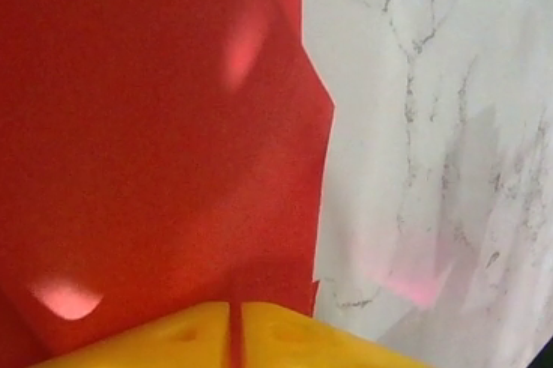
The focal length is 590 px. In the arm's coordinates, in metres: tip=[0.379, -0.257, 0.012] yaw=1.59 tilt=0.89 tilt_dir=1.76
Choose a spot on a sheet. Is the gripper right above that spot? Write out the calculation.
Sheet: at (51, 62)
Going straight down, the gripper lands at: (225, 326)
Gap right in the image ≈ -0.027 m
Gap up in the image ≈ 0.049 m
Image right, in the arm's axes = (cos(yaw), sin(yaw)) = (cos(1.59), sin(1.59)) = (-0.019, 1.000)
Image up, in the arm's axes = (-sin(yaw), cos(yaw)) = (-1.000, -0.019)
Move = gap right × image right + gap up × image up = -0.027 × (-0.019, 1.000) + 0.049 × (-1.000, -0.019) = (-0.048, -0.028) m
New position = tip + move = (0.379, -0.257) + (-0.048, -0.028) = (0.331, -0.285) m
Length of the move = √((-0.048)² + (-0.028)²) = 0.056 m
Lined up (within 0.02 m)? 0.056 ≥ 0.02, so no
